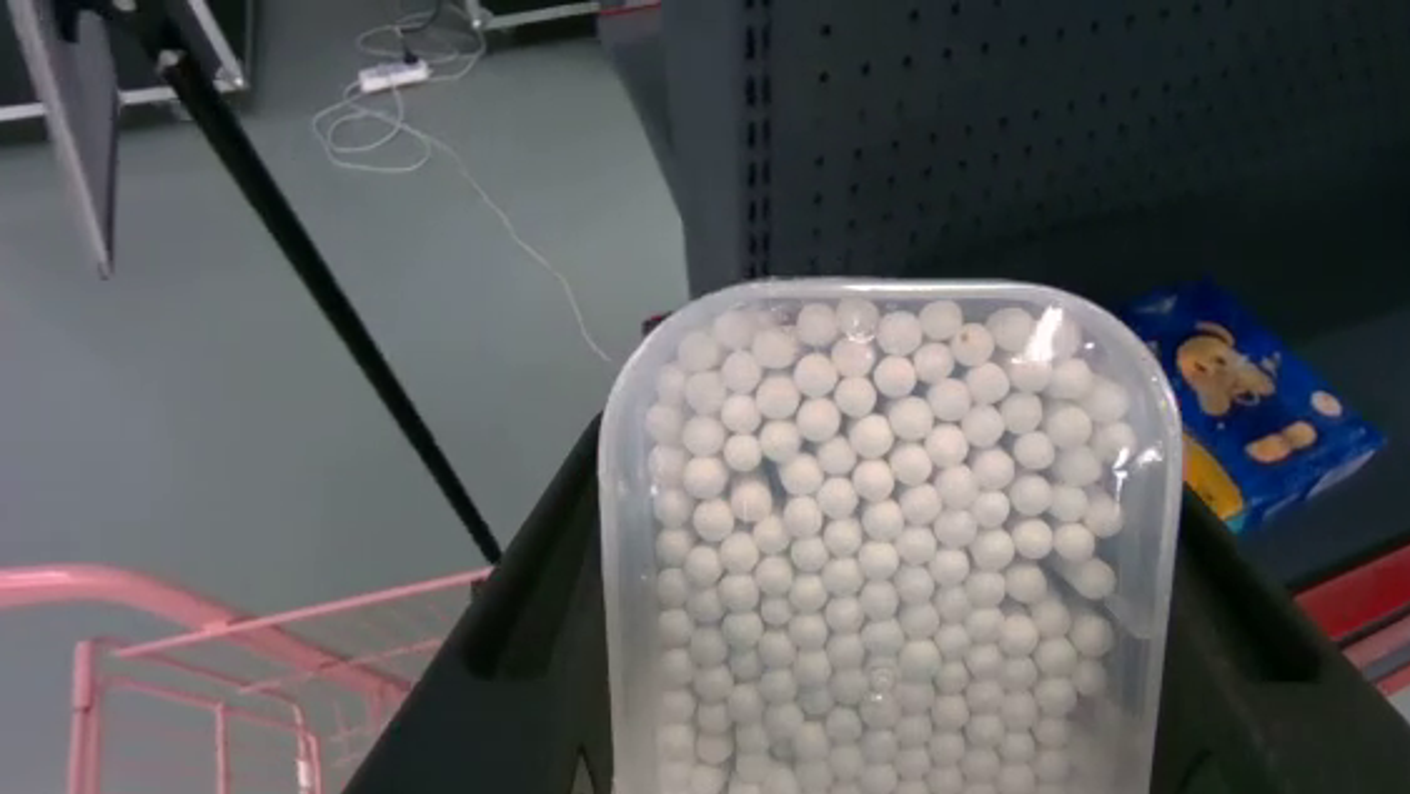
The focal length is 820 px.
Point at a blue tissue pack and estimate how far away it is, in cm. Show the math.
Position in the image: (1278, 439)
Edges: (1128, 303), (1318, 493)
Size in pixels = sqrt((1318 - 1128)^2 + (493 - 303)^2) = 269 px
Real size ≈ 14.2 cm
Depth = focal length * real size / size in pixels = 820 * 14.2 / 269 = 43.3 cm
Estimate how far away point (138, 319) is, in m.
1.784
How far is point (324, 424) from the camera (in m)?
1.654
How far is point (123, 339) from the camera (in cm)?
175.1
